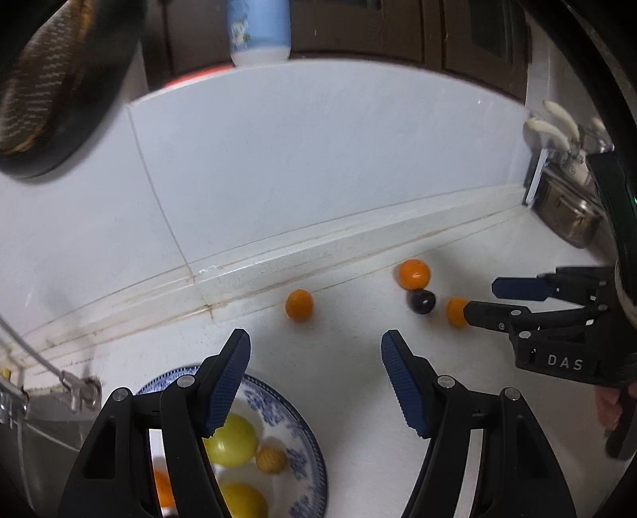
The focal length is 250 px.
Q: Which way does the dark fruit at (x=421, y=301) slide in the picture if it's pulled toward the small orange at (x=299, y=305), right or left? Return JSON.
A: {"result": "left"}
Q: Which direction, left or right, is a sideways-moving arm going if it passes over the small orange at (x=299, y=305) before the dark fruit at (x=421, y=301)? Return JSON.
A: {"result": "right"}
